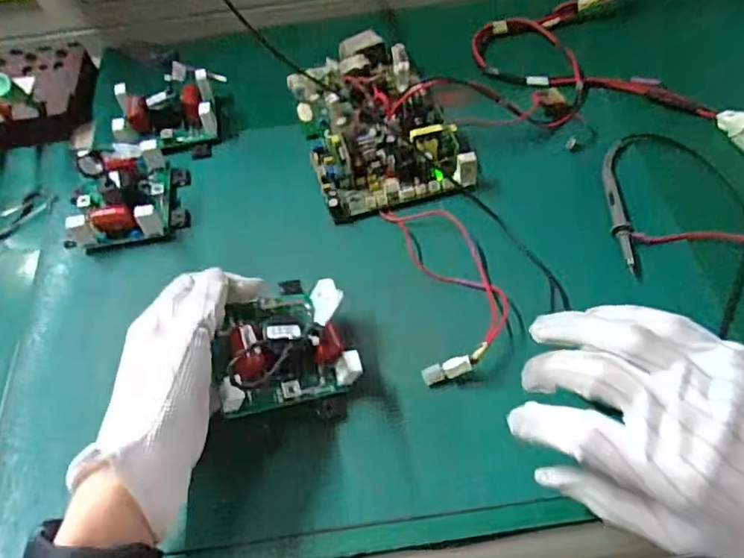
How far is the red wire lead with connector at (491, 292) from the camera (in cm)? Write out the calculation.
Edge pixels: (426, 210), (468, 373)
Physical size ≈ 12.1 cm
Size in the image = √((468 − 426)² + (373 − 210)²) = 168 px
Focal length ≈ 590 px
Distance from the camera = focal length × physical size ÷ size in the image = 590 × 12.1 ÷ 168 = 42.5 cm
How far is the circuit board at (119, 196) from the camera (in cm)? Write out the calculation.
Edge pixels: (65, 219), (191, 218)
Physical size ≈ 10.1 cm
Size in the image = √((191 − 65)² + (219 − 218)²) = 126 px
Distance from the camera = focal length × physical size ÷ size in the image = 590 × 10.1 ÷ 126 = 47.3 cm
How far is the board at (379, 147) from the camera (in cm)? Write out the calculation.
Edge pixels: (352, 35), (408, 205)
Physical size ≈ 15.7 cm
Size in the image = √((408 − 352)² + (205 − 35)²) = 179 px
Distance from the camera = focal length × physical size ÷ size in the image = 590 × 15.7 ÷ 179 = 51.7 cm
